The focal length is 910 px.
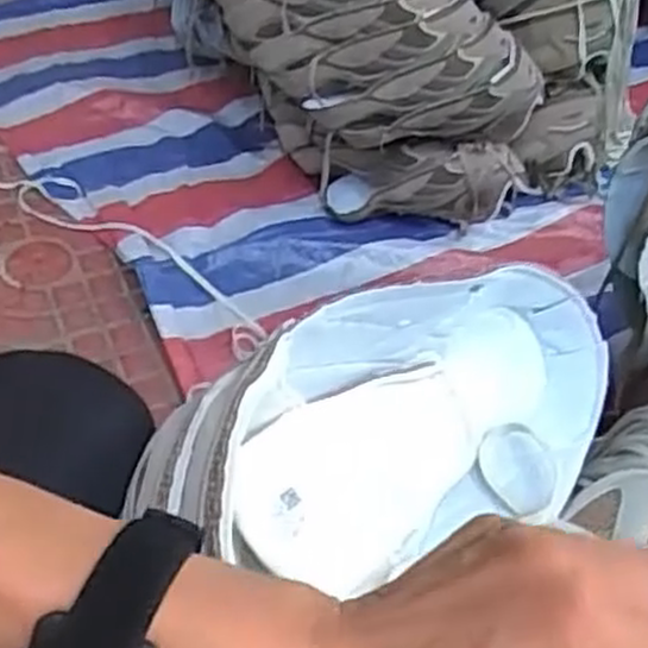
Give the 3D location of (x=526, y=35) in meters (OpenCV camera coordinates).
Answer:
(0.237, -0.338, 1.034)

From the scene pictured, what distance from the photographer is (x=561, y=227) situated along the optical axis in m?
1.139

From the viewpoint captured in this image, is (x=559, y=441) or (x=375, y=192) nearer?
(x=559, y=441)

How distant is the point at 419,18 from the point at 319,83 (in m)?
0.134

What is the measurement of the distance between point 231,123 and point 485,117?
39.7 cm

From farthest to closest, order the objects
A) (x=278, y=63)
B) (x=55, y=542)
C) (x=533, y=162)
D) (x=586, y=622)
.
(x=533, y=162) > (x=278, y=63) > (x=55, y=542) > (x=586, y=622)

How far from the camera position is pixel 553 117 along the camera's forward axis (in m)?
1.092

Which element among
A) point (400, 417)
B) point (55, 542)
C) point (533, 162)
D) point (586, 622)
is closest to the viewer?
point (586, 622)

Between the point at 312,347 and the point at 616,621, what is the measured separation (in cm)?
23.2

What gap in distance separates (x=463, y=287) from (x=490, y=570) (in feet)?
0.747

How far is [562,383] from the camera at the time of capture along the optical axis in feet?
1.691

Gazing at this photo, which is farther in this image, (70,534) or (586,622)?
(70,534)

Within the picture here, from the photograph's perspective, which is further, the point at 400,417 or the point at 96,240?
the point at 96,240

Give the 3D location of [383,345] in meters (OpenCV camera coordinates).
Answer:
(0.031, 0.011, 0.479)

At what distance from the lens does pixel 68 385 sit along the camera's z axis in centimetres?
46.1

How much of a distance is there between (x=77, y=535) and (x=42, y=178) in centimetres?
96.8

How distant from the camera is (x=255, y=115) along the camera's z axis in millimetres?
1237

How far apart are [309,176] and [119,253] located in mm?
270

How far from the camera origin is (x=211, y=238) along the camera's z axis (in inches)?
43.35

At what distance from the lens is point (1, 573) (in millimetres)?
252

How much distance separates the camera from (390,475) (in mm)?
474

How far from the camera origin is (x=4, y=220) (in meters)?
1.105

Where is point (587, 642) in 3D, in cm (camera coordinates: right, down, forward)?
(6.7, 8.0, 23.7)
